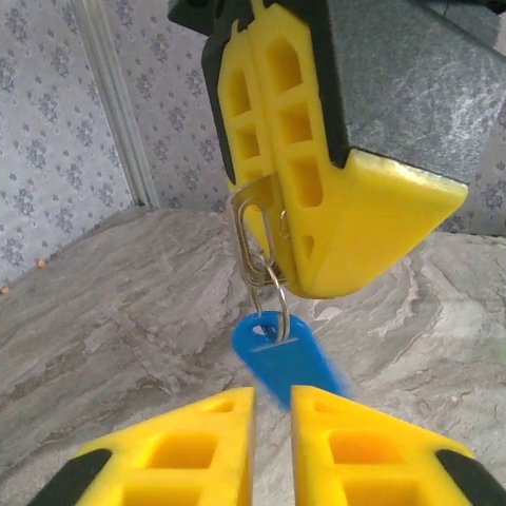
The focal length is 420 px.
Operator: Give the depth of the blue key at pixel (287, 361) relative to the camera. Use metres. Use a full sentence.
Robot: The image puts the blue key at pixel (287, 361) at a depth of 0.11 meters.
